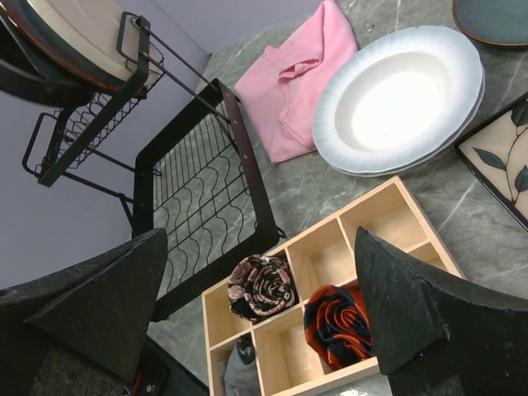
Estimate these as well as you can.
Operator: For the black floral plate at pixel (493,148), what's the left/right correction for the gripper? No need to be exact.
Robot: 24 cm right
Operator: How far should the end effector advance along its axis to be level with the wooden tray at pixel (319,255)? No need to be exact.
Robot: ~13 cm
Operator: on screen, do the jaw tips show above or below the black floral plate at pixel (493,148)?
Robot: below
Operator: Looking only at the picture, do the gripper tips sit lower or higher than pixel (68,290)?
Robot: higher
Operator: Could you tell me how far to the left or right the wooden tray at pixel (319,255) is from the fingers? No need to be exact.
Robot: 7 cm right
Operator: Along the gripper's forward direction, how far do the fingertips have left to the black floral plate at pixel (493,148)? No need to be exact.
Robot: ~17 cm
